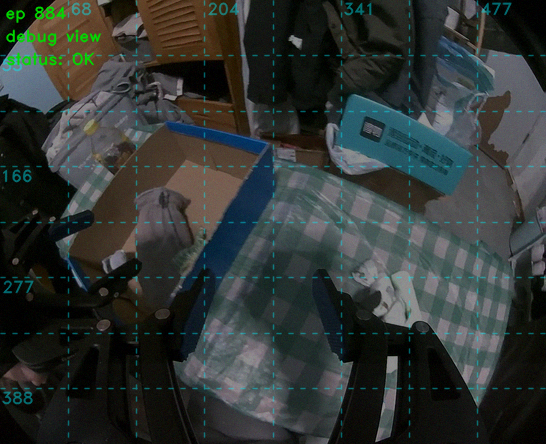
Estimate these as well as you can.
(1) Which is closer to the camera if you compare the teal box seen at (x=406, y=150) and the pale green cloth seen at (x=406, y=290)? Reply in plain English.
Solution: Of the pale green cloth seen at (x=406, y=290) and the teal box seen at (x=406, y=150), the one nearer the lens is the pale green cloth.
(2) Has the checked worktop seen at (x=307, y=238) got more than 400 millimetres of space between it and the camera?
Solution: No
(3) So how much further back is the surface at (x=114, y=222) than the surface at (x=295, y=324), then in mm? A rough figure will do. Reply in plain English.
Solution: With the surface at (x=295, y=324) set to zero depth, the surface at (x=114, y=222) sits at 44 millimetres.
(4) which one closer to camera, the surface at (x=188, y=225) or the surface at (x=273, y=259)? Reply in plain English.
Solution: Out of the surface at (x=188, y=225) and the surface at (x=273, y=259), closest to the camera is the surface at (x=273, y=259).
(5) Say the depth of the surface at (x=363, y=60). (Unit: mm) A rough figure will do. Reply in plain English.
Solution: The photo places the surface at (x=363, y=60) at a depth of 305 millimetres.
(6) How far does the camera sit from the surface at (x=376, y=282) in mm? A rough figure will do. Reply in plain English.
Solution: The distance from the camera to the surface at (x=376, y=282) is 255 millimetres.
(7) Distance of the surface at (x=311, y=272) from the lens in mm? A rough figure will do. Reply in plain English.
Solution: Measured from the camera, the surface at (x=311, y=272) is 297 millimetres away.
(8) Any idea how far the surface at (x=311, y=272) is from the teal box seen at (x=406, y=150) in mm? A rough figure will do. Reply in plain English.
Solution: distance from the surface at (x=311, y=272) to the teal box seen at (x=406, y=150) is roughly 360 millimetres
